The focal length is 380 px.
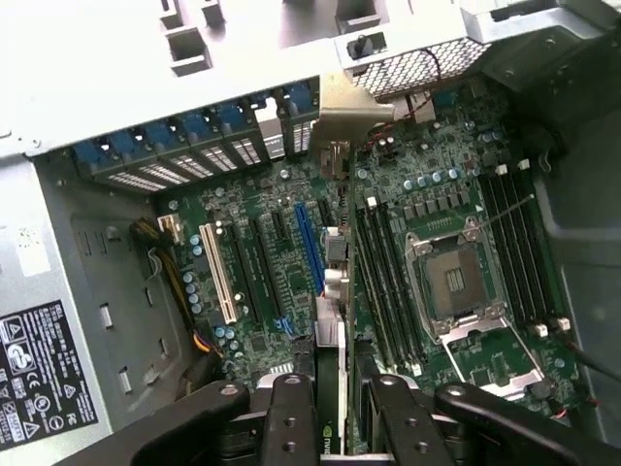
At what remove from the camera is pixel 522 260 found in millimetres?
339

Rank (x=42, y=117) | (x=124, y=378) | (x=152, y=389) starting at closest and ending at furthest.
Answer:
1. (x=42, y=117)
2. (x=124, y=378)
3. (x=152, y=389)

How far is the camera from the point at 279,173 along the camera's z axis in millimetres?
334

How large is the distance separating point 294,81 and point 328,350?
12.7 cm

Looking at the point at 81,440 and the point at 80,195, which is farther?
the point at 80,195

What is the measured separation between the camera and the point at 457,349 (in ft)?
1.111

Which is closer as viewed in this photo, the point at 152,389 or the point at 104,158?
the point at 104,158

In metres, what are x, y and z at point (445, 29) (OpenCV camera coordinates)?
(0.067, -0.103, 0.187)

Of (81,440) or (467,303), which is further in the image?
(467,303)

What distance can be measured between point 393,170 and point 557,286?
0.595 ft

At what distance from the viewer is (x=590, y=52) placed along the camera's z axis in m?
0.230

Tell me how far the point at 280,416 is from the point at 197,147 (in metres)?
0.183

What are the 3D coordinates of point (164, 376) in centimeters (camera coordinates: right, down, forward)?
(-10.1, 9.6, 26.4)

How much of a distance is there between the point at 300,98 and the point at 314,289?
172mm

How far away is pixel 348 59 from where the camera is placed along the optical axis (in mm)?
186

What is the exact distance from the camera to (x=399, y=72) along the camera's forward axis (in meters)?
0.241

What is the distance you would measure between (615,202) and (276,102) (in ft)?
0.794

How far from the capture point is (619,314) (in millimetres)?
282

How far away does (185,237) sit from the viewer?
330mm

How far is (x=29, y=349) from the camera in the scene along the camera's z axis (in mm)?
186

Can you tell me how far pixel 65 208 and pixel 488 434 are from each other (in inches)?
8.49

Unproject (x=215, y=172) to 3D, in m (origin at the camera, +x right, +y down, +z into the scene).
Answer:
(-0.076, -0.053, 0.311)

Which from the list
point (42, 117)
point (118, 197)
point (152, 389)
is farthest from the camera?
point (118, 197)
